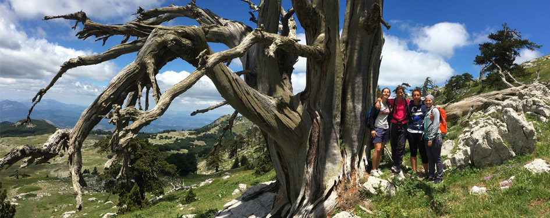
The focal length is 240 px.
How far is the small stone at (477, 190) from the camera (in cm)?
541.0
